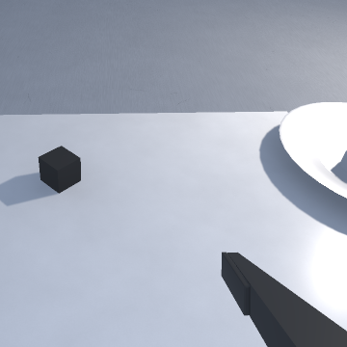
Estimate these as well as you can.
(1) Quick one: depth of the surface at (106, 265) (centimeters)? Tell me briefly.
Solution: Estimated at 27.4 centimetres.
(2) The block at (60, 168) — depth (centimeters)? Tell me briefly.
Solution: 31.0 centimetres from the camera.
(3) Estimate depth: the surface at (29, 341). Answer in centimeters. Tell me briefly.
Solution: 22.5 centimetres from the camera.
(4) the depth at the surface at (145, 246) (centimeters)? Tell me briefly.
Solution: 29.2 centimetres or so.
(5) Is the surface at (340, 180) at less than 30 centimetres from the camera? Reply YES or NO.
Solution: NO.
(6) How far back from the lens is the surface at (224, 342) (centimeters)? Tell me briefly.
Solution: About 24.3 centimetres from the camera.
